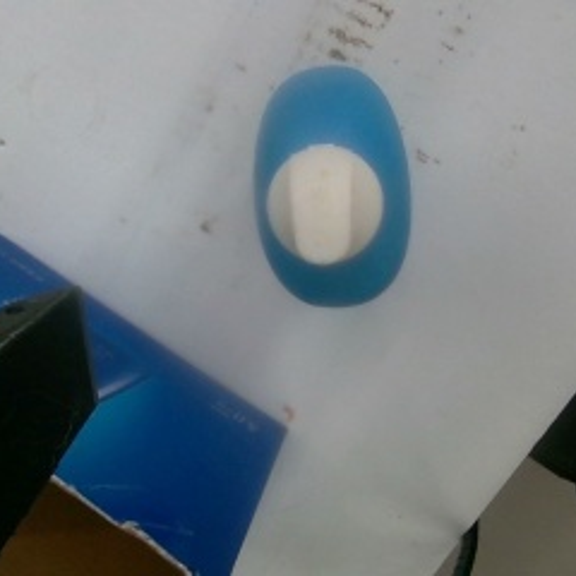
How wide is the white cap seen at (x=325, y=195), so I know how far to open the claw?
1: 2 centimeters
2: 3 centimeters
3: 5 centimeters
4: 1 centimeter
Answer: 2
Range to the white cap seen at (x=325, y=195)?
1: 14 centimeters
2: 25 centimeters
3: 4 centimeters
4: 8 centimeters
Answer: 1
